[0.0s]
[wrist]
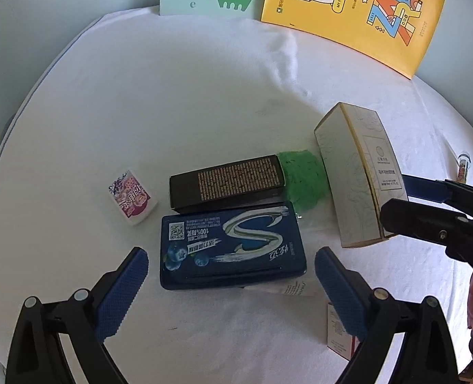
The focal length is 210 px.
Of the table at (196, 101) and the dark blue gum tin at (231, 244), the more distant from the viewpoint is the table.
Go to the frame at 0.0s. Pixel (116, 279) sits 8.0 cm from the camera.
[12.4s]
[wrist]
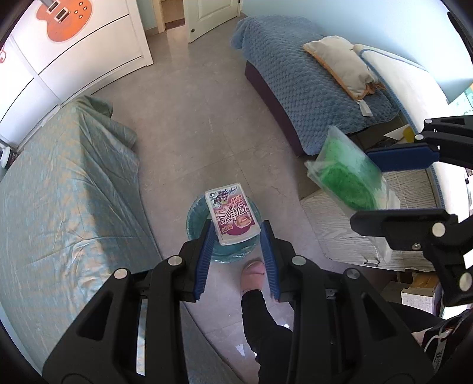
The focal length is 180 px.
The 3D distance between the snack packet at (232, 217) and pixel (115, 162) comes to 69.7 cm.
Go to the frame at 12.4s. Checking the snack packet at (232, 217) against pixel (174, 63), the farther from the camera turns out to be pixel (174, 63).
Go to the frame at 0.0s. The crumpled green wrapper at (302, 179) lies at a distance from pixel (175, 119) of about 12.6 cm.
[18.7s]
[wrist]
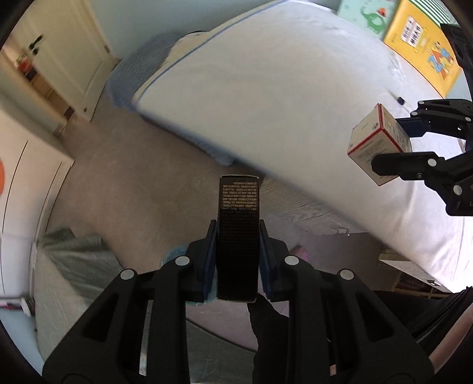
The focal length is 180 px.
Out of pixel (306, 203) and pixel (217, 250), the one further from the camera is pixel (306, 203).
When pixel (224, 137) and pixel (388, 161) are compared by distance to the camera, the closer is pixel (388, 161).
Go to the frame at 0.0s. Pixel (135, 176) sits 16.3 cm from the camera.
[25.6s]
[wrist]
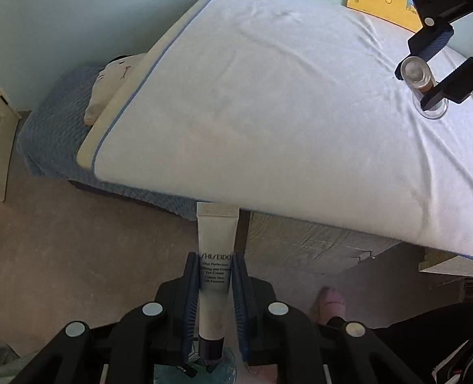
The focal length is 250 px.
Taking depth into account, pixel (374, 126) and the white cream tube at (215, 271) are 28.8 cm apart.
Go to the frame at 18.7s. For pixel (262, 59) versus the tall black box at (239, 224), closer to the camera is the tall black box at (239, 224).
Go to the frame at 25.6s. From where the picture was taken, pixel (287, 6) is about 45.7 cm away.
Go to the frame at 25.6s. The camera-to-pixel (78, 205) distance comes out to 101.1 cm.
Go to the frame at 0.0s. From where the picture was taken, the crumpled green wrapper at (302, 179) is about 16.0 cm away.
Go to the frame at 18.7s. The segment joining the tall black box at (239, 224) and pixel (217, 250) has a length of 1.9 cm.
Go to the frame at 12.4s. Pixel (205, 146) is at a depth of 89.0 cm.
